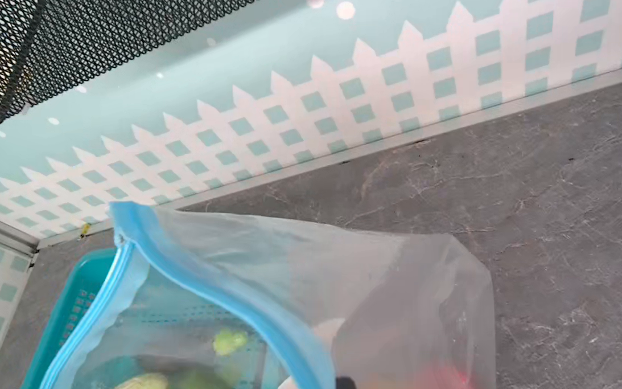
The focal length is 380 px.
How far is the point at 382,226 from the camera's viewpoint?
0.510 m

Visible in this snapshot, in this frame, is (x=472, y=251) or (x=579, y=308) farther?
(x=472, y=251)

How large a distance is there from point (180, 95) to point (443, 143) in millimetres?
377

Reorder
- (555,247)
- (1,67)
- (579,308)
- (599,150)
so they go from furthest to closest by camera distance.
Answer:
(599,150) > (555,247) > (579,308) > (1,67)

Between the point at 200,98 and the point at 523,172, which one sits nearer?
the point at 523,172

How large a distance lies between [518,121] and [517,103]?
1.84 inches

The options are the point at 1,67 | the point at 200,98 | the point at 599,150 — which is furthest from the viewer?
the point at 200,98

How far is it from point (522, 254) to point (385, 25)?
0.971ft

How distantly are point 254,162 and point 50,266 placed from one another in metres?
0.461

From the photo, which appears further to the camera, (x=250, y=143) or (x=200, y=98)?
(x=250, y=143)

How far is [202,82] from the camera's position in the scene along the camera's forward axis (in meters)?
0.528

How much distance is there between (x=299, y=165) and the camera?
651mm

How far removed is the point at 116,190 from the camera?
0.723 m

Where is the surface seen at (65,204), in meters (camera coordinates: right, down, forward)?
(-0.468, 0.016, 0.759)

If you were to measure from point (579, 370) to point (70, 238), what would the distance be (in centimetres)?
89.4

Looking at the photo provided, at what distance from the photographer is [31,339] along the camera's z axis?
69.5 centimetres

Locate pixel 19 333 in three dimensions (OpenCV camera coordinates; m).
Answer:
(-0.516, 0.230, 0.713)

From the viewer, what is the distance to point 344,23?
17.87 inches

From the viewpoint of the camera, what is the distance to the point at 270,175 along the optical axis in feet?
2.194

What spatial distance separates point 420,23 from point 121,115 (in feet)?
1.443

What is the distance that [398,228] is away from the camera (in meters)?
0.498

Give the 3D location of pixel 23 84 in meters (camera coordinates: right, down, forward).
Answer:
(-0.234, -0.085, 0.325)

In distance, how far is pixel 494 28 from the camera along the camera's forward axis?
1.486 ft
